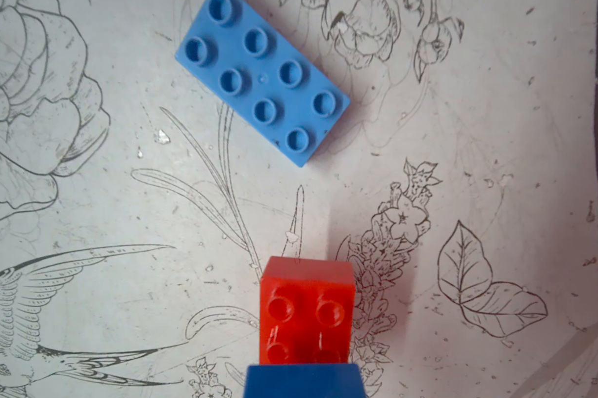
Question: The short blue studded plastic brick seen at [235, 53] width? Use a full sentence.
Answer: The real width of the short blue studded plastic brick seen at [235, 53] is roughly 3.1 centimetres.

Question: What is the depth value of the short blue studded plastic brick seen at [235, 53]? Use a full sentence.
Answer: The camera is separated from the short blue studded plastic brick seen at [235, 53] by 12.6 centimetres.

